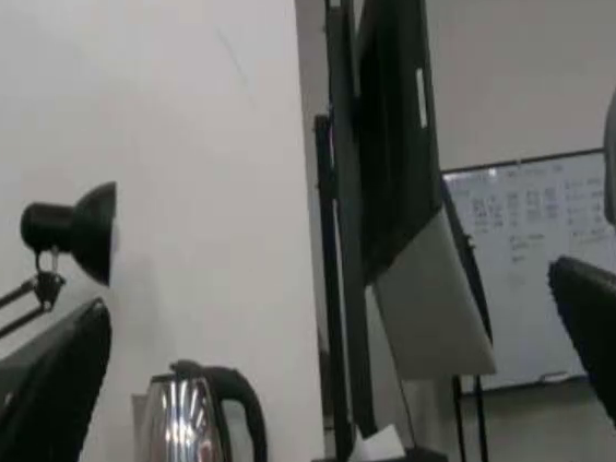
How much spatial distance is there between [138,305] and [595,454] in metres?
2.821

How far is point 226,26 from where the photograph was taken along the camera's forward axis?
1.064 m

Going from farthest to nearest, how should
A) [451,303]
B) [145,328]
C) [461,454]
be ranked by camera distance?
[461,454] > [451,303] > [145,328]

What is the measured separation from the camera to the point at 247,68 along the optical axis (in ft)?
3.448

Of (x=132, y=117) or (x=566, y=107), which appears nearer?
(x=132, y=117)

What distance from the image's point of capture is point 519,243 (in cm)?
303.2

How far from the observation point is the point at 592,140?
10.940ft

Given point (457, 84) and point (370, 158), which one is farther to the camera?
point (457, 84)

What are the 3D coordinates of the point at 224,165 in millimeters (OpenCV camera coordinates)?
(-160, -93, 1024)

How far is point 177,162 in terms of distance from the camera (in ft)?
3.366

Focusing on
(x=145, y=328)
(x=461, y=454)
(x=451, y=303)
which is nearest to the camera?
(x=145, y=328)

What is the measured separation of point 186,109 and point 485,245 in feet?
7.705

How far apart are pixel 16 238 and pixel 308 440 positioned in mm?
634

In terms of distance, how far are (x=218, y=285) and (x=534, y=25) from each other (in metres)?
3.160

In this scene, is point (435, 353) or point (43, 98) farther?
point (435, 353)

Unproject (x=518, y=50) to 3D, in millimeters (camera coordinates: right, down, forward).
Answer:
(1342, -859, 3464)

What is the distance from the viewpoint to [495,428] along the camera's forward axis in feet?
9.630

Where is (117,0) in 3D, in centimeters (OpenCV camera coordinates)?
(-38.9, -35.2, 107.4)

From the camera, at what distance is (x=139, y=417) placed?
87.4 centimetres

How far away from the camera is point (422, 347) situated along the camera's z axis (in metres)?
2.203

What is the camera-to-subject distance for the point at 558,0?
138.23 inches

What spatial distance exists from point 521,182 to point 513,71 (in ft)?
2.172

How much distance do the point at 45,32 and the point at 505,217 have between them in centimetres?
259.4
